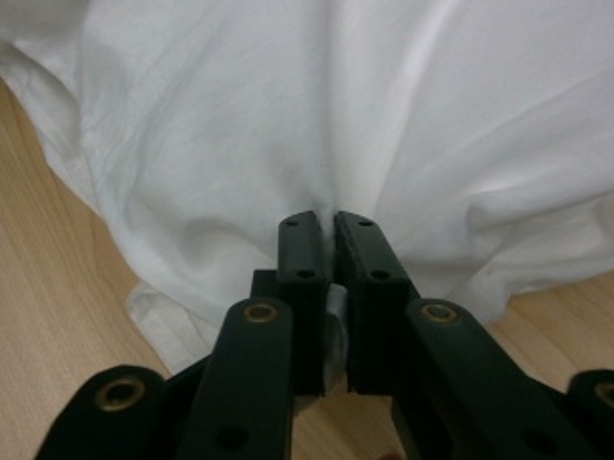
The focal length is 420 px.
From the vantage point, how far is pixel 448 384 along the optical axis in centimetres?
5.8

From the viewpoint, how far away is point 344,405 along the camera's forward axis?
0.499ft

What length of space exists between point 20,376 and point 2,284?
41 mm

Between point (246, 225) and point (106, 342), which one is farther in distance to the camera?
point (106, 342)

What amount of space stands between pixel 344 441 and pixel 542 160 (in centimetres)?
11.1

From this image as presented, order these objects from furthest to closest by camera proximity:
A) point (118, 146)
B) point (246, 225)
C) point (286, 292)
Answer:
point (118, 146), point (246, 225), point (286, 292)

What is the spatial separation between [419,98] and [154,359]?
0.430 ft

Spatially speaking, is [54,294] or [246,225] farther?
[54,294]

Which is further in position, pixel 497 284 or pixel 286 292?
pixel 497 284

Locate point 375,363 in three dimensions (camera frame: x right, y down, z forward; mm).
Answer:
(13, 26, 81)

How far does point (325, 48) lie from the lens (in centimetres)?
13.6

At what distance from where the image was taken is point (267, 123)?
0.408 ft

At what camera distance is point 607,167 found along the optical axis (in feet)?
0.389

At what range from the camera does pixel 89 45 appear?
0.160m

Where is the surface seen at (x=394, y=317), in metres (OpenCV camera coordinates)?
(0.016, 0.016, 0.079)

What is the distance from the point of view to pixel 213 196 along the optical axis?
0.396 feet

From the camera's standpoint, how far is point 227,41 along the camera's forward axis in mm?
137

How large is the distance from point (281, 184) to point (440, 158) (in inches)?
1.92

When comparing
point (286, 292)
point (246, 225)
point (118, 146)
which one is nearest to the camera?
point (286, 292)

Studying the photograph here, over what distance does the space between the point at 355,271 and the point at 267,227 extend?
4.3 centimetres

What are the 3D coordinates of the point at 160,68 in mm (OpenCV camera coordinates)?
(-52, -58, 145)

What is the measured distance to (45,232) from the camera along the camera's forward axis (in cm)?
17.9

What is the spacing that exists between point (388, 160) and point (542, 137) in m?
0.044
